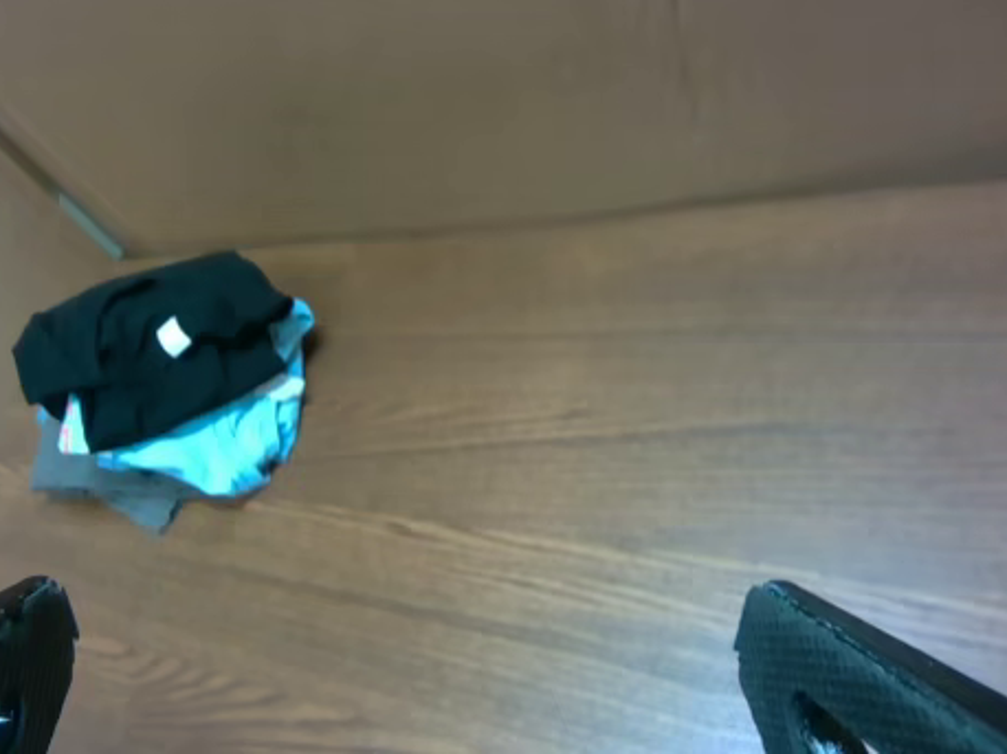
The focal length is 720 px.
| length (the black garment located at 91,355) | 0.258m |
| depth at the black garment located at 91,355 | 0.712m |
